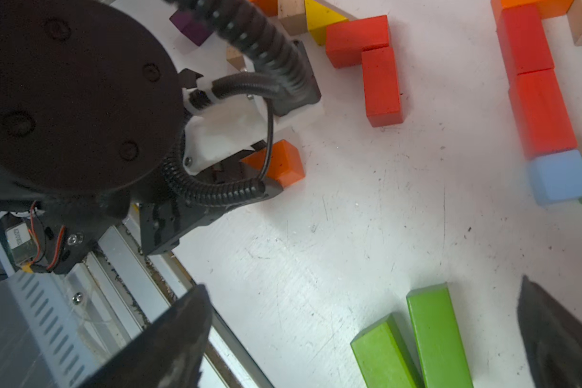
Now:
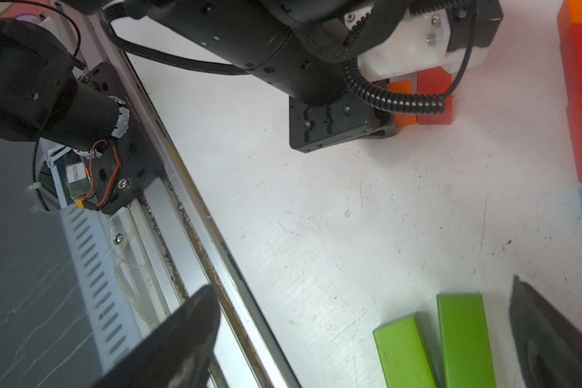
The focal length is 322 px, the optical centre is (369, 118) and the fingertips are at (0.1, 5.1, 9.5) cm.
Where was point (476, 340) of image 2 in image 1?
[448, 331]
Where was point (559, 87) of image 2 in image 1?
[499, 70]
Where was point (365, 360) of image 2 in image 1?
[349, 369]
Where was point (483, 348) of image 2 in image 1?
[455, 337]
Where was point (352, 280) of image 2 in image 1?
[327, 293]
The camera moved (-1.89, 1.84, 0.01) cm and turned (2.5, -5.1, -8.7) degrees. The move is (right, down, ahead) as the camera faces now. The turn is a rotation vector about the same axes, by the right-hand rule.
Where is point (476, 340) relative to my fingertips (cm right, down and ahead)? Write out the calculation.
In image 1: (448, 331)
Lens distortion: small
Without the rotation = (448, 331) rotated by (-2.5, 5.1, 8.7) degrees = (446, 369)
Parallax in x = 446 - 476 = -30 px
Pixels from centre = 446 - 369 = 77 px
Depth = (focal length · move right - pixels from centre · move ahead) / parallax = (322 · (-1.89) - 77 · 0.01) / (-30) = (-608.58 - 0.77) / (-30) = -609.35 / (-30) = 20.3 cm
Right of the camera ≈ 6.8 cm
Down from the camera ≈ 13.1 cm
Offset = (right, down, depth) - fingertips = (6.8, 13.1, 20.3) - (0.1, 5.1, 9.5) = (6.7, 8.0, 10.8) cm
If I closed now, would that point be between the fingertips? no
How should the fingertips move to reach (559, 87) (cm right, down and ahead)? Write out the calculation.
In image 1: (499, 70)
Lens distortion: small
Without the rotation = (499, 70) rotated by (-2.5, 5.1, 8.7) degrees = (538, 106)
Parallax in x = 538 - 559 = -21 px
Pixels from centre = 538 - 369 = 169 px
Depth = (focal length · move right - pixels from centre · move ahead) / parallax = (322 · (-1.89) - 169 · 0.01) / (-21) = (-608.58 - 1.69) / (-21) = -610.27 / (-21) = 29.1 cm
Right of the camera ≈ 17.2 cm
Down from the camera ≈ -2.6 cm
Offset = (right, down, depth) - fingertips = (17.2, -2.6, 29.1) - (0.1, 5.1, 9.5) = (17.1, -7.7, 19.6) cm
If I closed now, would that point be between the fingertips? no
